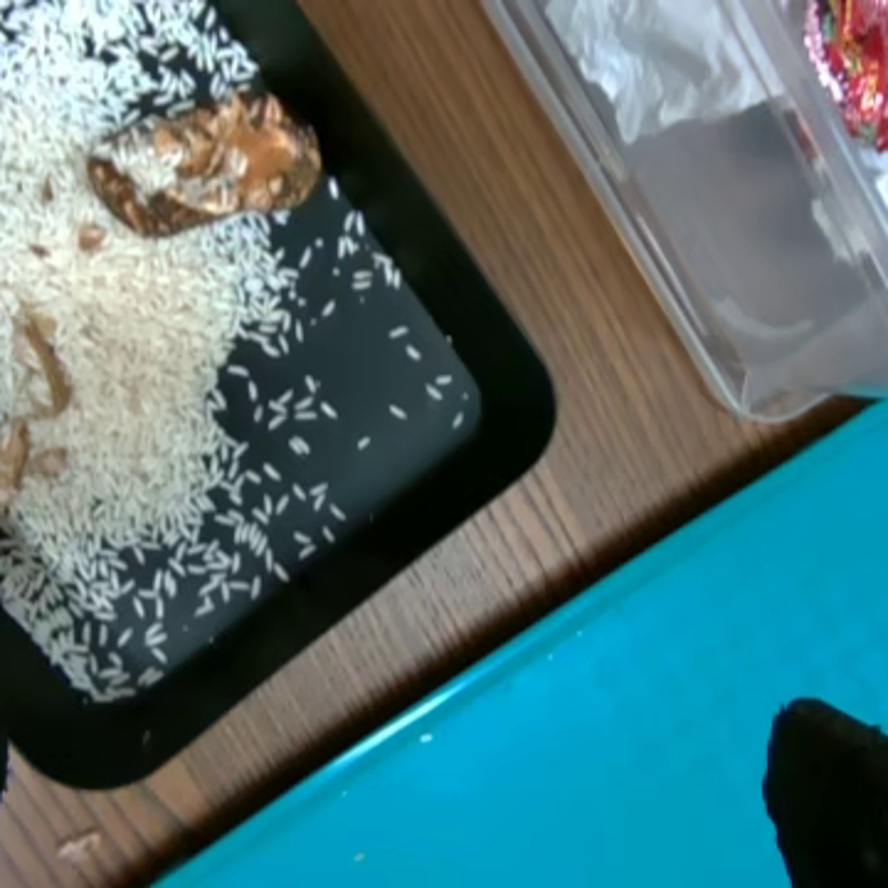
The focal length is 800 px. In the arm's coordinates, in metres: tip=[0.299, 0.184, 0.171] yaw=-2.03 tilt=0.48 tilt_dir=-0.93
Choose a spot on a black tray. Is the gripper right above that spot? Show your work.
Black tray: pixel (99, 743)
Going straight down, the gripper lands at: (267, 531)
Offset right in the image ≈ -0.051 m
Offset up in the image ≈ -0.061 m
Image right, in the arm's axes = (cos(yaw), sin(yaw)) = (cos(-2.03), sin(-2.03)) = (-0.443, -0.896)
Image up, in the arm's axes = (-sin(yaw), cos(yaw)) = (0.896, -0.443)
Move = offset right × image right + offset up × image up = -0.051 × (-0.443, -0.896) + (-0.061) × (0.896, -0.443) = (-0.032, 0.073) m
New position = tip + move = (0.299, 0.184) + (-0.032, 0.073) = (0.267, 0.257) m
Length of the move = √((-0.032)² + 0.073²) = 0.080 m
Lined up (within 0.02 m)? 0.080 ≥ 0.02, so no
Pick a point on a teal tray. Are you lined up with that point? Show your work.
Teal tray: pixel (862, 590)
Going straight down, the gripper lands at: (267, 531)
Offset right in the image ≈ 0.235 m
Offset up in the image ≈ -0.029 m
Image right, in the arm's axes = (cos(yaw), sin(yaw)) = (cos(-2.03), sin(-2.03)) = (-0.443, -0.896)
Image up, in the arm's axes = (-sin(yaw), cos(yaw)) = (0.896, -0.443)
Move = offset right × image right + offset up × image up = 0.235 × (-0.443, -0.896) + (-0.029) × (0.896, -0.443) = (-0.130, -0.198) m
New position = tip + move = (0.299, 0.184) + (-0.130, -0.198) = (0.169, -0.014) m
Length of the move = √((-0.130)² + (-0.198)²) = 0.237 m
Lined up (within 0.02 m)? 0.237 ≥ 0.02, so no
